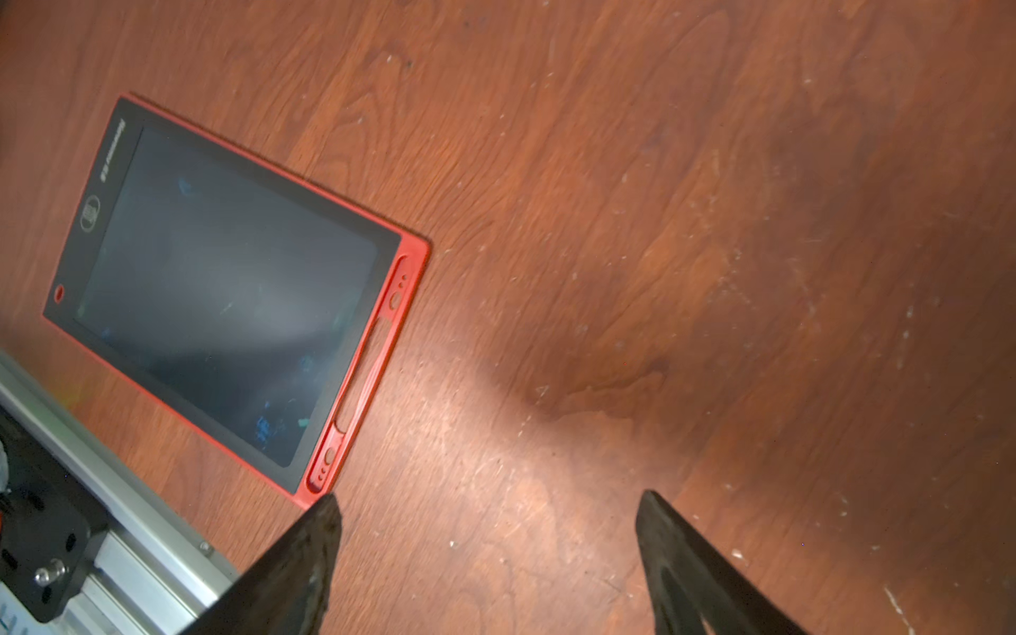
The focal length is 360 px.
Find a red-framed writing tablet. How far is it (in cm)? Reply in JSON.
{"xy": [220, 286], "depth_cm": 19.3}
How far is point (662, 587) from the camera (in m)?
0.086
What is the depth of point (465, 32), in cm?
17.2
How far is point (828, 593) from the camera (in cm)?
14.1
